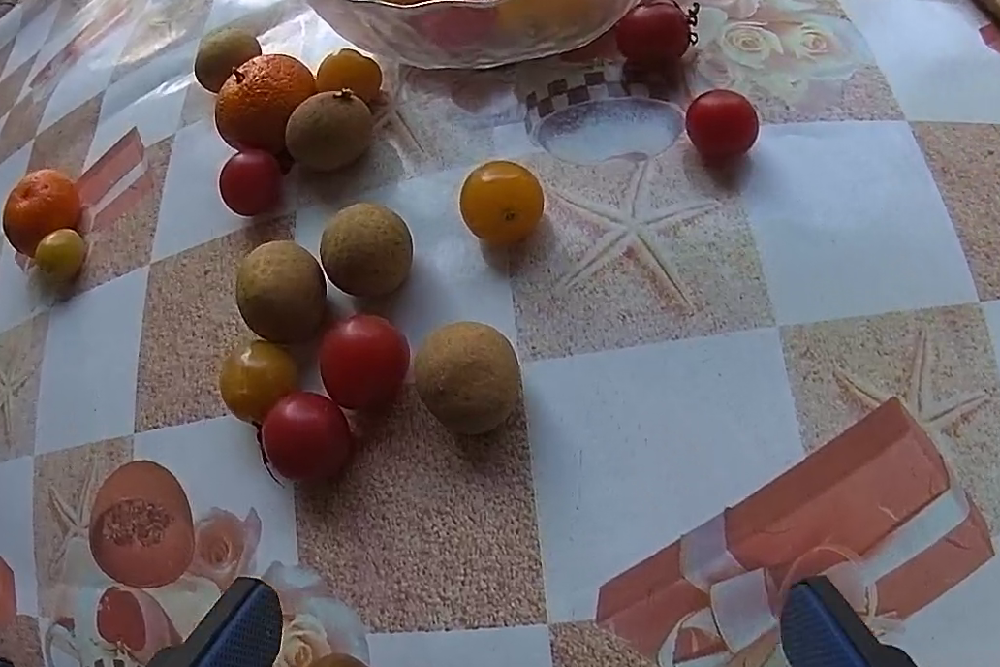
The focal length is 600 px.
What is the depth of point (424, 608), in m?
0.140
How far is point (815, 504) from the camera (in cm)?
12.9
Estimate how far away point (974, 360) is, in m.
0.128
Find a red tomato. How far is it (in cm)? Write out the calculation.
Position in the image: (362, 358)
Opposite edges: (363, 314), (363, 407)
Span in pixels = 407 − 314 = 93 px
True span ≈ 2.3 cm
Depth = focal length × true span / span in pixels = 600 × 2.3 / 93 = 14.8 cm
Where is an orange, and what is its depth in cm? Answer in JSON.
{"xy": [261, 95], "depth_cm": 15.3}
